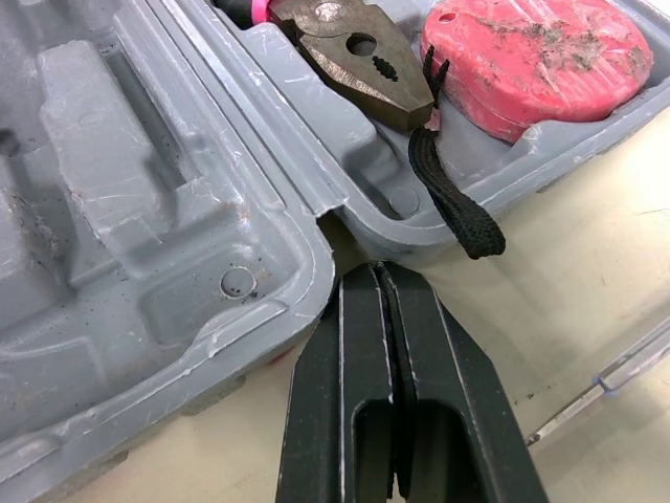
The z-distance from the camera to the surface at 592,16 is 11.9 cm.
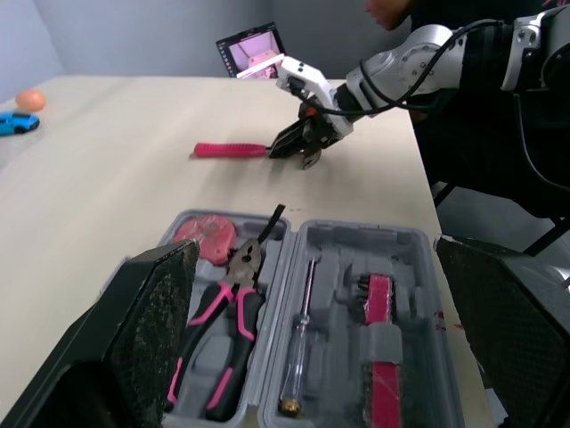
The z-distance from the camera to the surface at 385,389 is 21.6 cm.
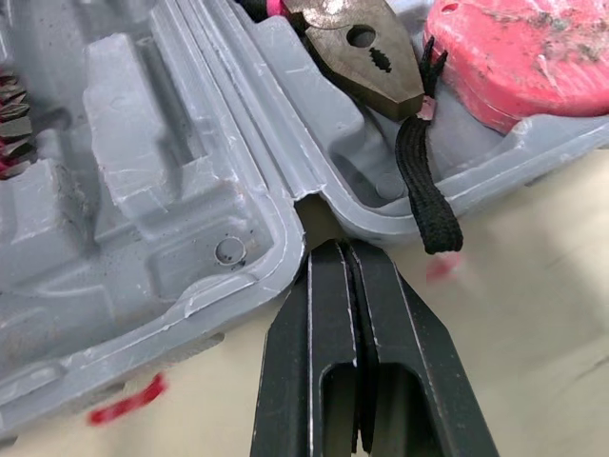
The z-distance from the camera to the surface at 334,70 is 10.6 cm.
